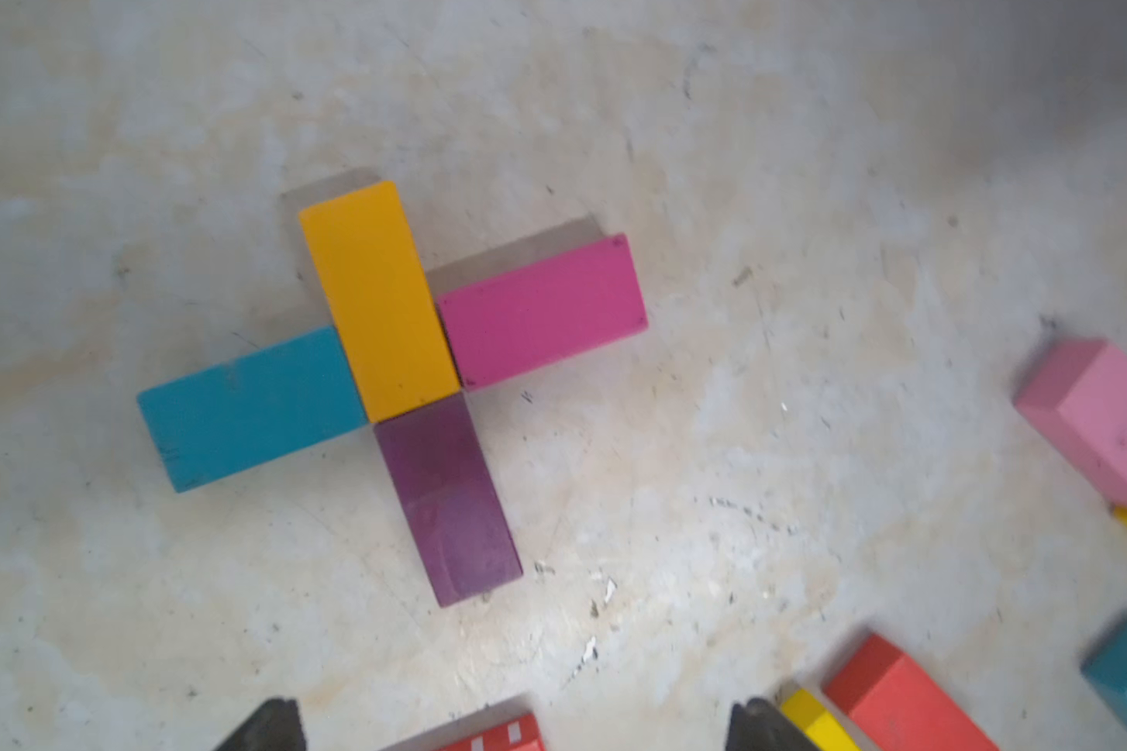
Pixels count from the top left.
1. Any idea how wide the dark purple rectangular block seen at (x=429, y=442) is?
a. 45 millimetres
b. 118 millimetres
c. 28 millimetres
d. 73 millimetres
c
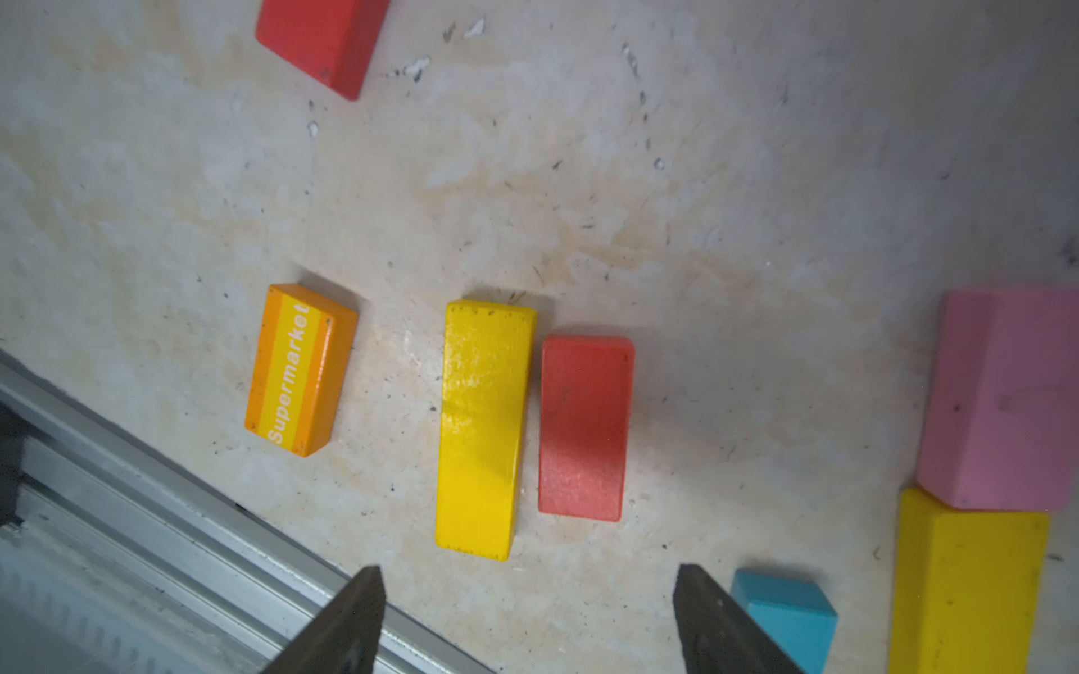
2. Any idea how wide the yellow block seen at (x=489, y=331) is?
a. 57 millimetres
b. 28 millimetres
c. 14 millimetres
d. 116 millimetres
b
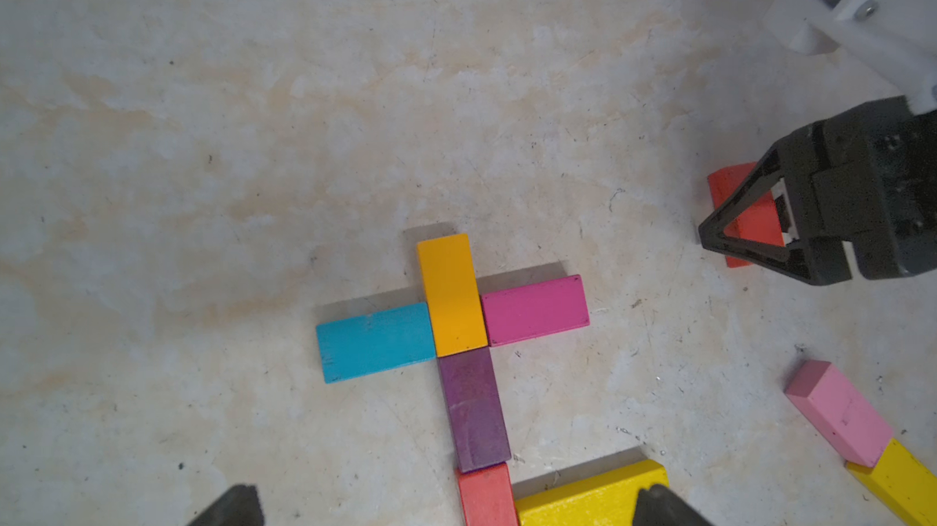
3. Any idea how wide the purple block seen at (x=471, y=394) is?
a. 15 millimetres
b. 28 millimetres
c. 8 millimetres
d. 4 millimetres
b
